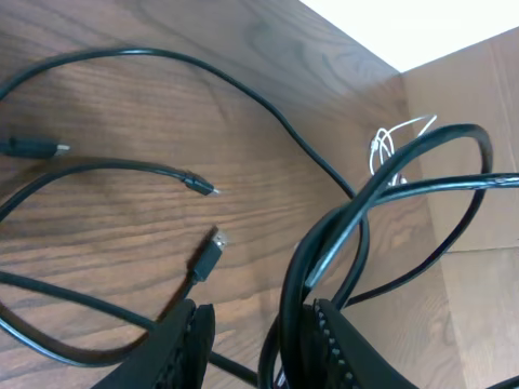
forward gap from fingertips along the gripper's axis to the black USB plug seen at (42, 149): 10.3 cm
